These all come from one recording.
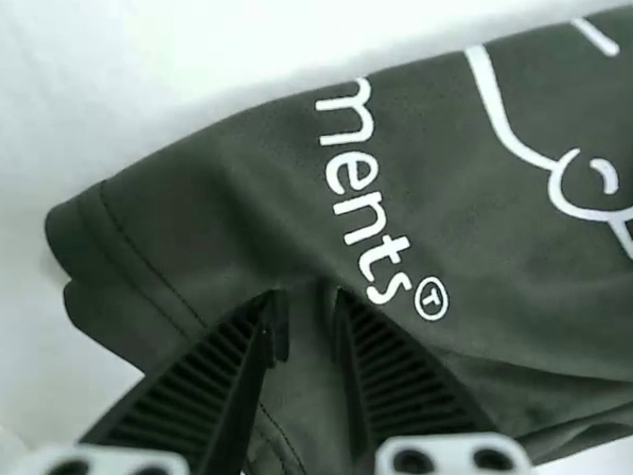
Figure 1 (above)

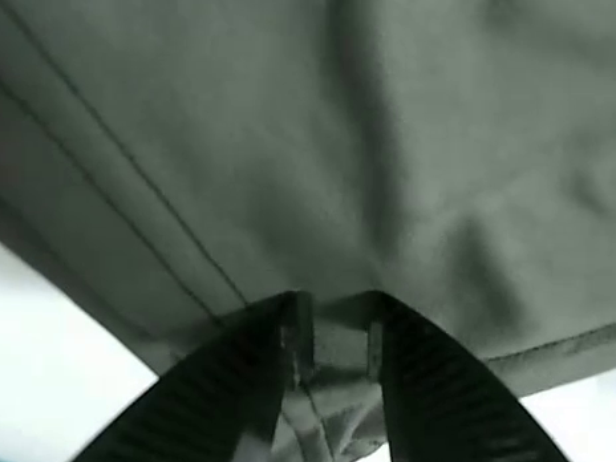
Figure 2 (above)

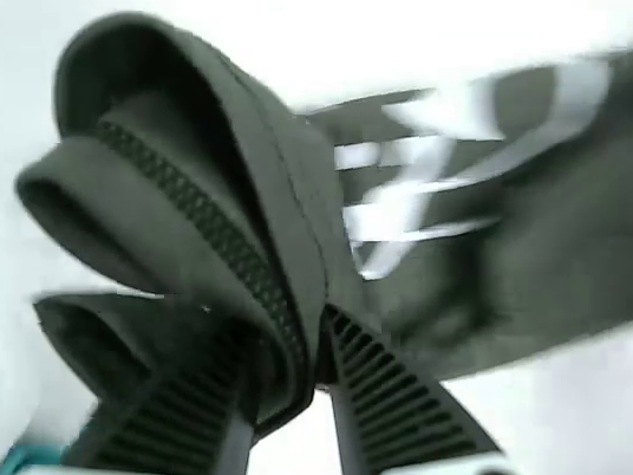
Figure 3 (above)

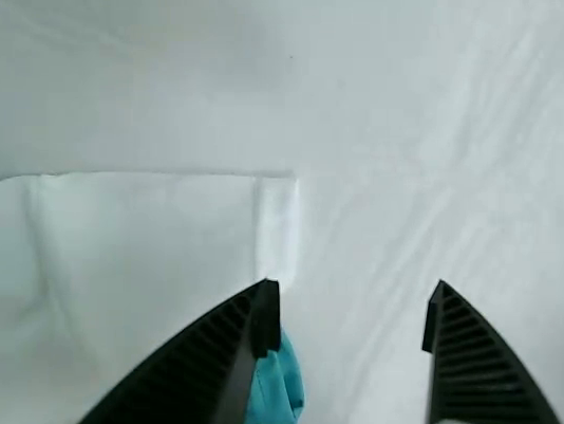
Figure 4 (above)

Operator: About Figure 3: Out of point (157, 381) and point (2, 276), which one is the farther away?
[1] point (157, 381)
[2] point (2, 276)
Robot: 2
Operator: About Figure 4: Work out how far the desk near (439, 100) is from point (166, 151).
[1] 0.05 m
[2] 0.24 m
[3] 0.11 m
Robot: 3
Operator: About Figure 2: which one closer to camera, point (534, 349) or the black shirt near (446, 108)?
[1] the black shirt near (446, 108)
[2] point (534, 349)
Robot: 1
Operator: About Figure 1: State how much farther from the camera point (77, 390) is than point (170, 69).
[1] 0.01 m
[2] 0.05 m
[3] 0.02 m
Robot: 2
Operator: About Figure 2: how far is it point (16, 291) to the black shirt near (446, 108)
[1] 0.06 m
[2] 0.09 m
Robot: 2
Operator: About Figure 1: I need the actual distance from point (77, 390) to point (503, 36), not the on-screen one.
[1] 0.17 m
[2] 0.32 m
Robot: 1
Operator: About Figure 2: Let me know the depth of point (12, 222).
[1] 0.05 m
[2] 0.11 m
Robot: 2
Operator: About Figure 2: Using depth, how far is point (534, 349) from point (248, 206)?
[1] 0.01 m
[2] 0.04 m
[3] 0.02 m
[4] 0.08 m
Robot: 4
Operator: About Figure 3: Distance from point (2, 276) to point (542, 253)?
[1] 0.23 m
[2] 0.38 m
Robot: 1
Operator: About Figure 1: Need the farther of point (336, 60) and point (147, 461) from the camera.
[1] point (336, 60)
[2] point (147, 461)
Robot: 1
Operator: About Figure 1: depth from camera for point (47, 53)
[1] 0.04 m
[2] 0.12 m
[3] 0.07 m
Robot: 2
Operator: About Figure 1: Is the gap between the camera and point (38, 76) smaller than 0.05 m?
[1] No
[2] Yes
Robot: 1
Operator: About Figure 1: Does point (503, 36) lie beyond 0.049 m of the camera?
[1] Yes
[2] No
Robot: 1
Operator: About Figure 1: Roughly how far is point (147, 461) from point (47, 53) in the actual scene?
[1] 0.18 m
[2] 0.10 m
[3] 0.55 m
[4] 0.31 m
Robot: 2
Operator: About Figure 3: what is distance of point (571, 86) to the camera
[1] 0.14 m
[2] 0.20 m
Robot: 2
